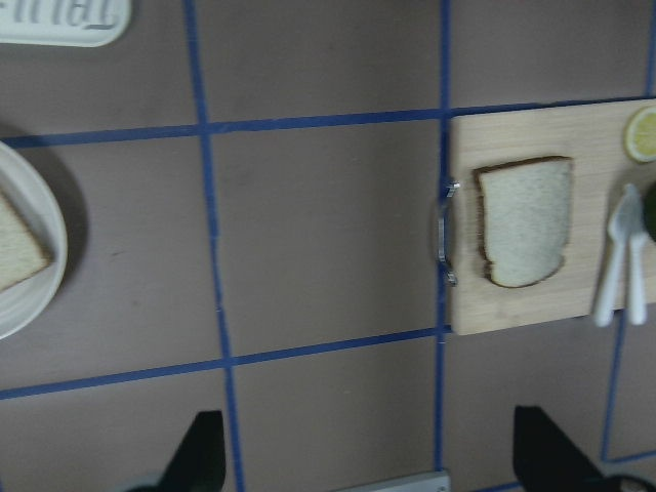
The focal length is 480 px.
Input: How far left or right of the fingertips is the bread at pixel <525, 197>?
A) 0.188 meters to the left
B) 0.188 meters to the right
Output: B
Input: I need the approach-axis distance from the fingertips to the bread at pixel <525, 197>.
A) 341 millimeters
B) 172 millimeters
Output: A
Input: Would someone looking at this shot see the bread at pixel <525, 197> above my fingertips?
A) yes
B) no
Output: A
